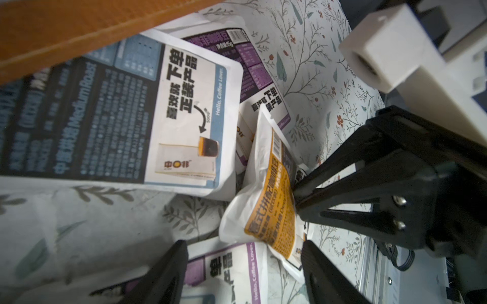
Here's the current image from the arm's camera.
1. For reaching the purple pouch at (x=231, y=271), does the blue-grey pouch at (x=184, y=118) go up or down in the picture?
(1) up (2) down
(2) down
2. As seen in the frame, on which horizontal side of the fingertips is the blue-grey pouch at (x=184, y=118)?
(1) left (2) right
(1) left
